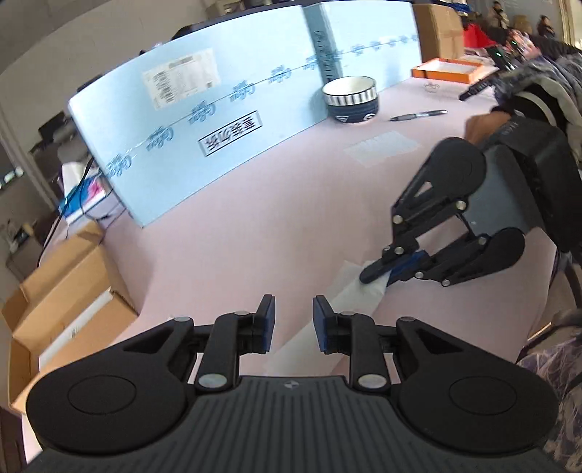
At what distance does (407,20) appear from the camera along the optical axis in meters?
0.63

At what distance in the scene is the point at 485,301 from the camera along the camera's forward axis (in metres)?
0.18

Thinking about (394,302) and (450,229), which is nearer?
(394,302)

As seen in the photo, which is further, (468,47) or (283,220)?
(468,47)

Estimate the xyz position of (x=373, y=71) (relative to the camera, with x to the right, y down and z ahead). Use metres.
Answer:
(0.226, -0.460, 0.631)

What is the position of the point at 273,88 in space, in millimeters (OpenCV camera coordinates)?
(-34, -278, 457)

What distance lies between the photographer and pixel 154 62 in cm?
31.2

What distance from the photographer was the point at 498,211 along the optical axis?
0.529 ft

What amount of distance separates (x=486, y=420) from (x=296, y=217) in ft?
0.98

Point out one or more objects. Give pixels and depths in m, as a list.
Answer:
- pen (418, 115): 0.471 m
- striped bowl (350, 98): 0.468 m

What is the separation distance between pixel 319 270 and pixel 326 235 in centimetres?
4.8

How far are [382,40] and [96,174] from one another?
83.8 centimetres

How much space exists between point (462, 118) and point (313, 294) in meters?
0.49

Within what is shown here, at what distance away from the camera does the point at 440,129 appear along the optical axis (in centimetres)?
42.1

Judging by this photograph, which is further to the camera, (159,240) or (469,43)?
(469,43)

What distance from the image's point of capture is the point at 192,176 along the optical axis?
437 millimetres

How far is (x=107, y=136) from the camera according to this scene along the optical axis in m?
0.32

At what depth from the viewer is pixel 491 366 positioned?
0.179 feet
